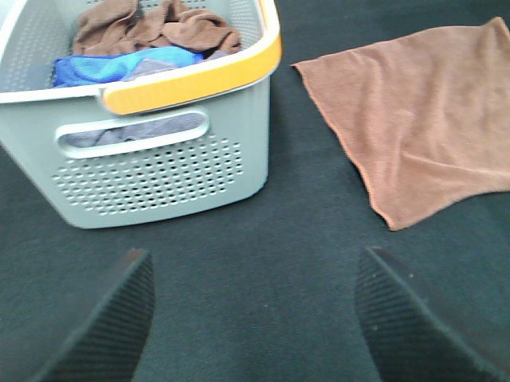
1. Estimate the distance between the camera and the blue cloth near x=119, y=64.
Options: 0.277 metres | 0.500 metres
0.500 metres
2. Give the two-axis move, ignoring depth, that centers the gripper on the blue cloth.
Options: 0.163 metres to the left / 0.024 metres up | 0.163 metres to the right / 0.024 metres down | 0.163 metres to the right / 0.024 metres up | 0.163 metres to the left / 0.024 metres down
0.163 metres to the left / 0.024 metres up
